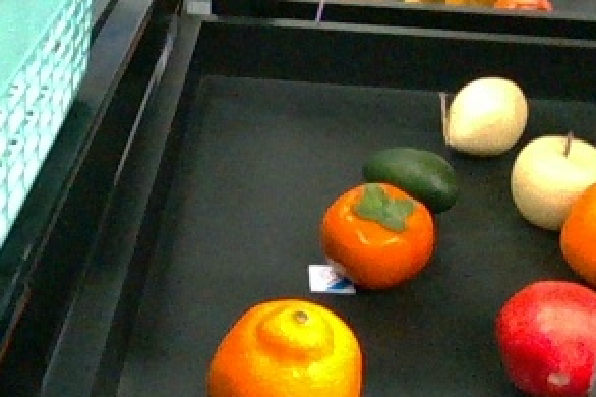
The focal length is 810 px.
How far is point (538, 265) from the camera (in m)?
0.69
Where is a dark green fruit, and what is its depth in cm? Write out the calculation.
Position in the image: (413, 169)
Edges: (375, 155), (456, 193)
Size in pixels = √((456 - 375)² + (193 - 155)²) = 89 px
True size ≈ 8.1 cm
Depth = focal length · true size / size in pixels = 810 · 8.1 / 89 = 73.7 cm
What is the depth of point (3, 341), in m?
0.37
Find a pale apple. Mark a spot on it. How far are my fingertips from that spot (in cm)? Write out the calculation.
Where the fingertips would meet: pixel (264, 369), depth ≈ 10.2 cm
Pale apple: pixel (554, 165), depth ≈ 72.1 cm
Forward = object depth - fingertip depth = 72.1 - 10.2 = 61.9 cm
Right of the fingertips ≈ 31.3 cm
Down from the fingertips ≈ -5.1 cm
Total distance = √(forward² + right² + down²) = √(61.9² + 31.3² + (-5.1)²) = 69.6 cm
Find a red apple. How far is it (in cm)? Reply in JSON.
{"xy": [554, 324], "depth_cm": 53.5}
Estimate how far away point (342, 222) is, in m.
0.65
